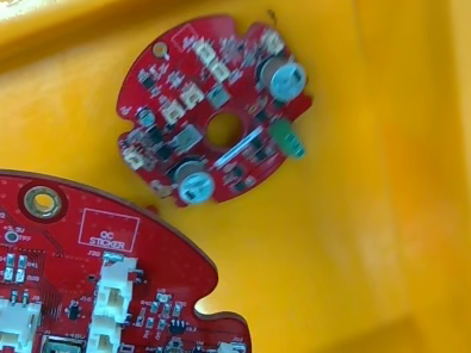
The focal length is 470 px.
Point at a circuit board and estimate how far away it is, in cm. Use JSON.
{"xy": [172, 98], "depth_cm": 21.1}
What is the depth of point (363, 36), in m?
0.224
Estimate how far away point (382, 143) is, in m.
0.246
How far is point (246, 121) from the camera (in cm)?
22.6
